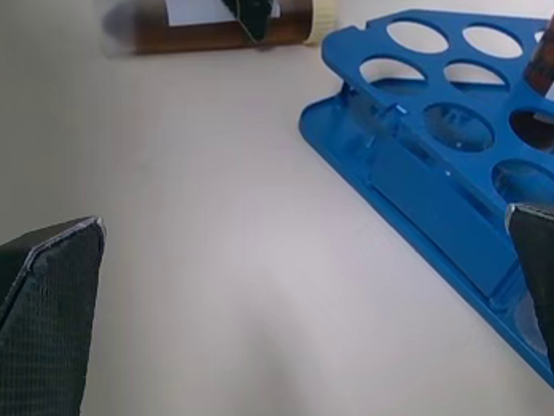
Q: For the log: distance between point (80, 174) and point (48, 274)?
A: 16.8 centimeters
B: 3.8 centimeters
C: 1.8 centimeters
D: 8.0 centimeters
A: A
Q: What distance is point (89, 243) from the camera at?
A: 9.9 centimeters
B: 6.2 centimeters
A: A
Q: Judge whether point (180, 335) lies more than 8.1 centimeters away from the camera.
A: Yes
B: No
A: A
Q: the depth at point (349, 196)?
A: 112.7 centimeters
B: 25.8 centimeters
C: 53.9 centimeters
A: B
Q: For this photo, is point (80, 174) or point (285, 353) closer to the camera?
A: point (80, 174)
B: point (285, 353)
A: B
Q: Which is the more faraway one, point (145, 196) or point (48, 274)?
A: point (48, 274)
B: point (145, 196)
A: B
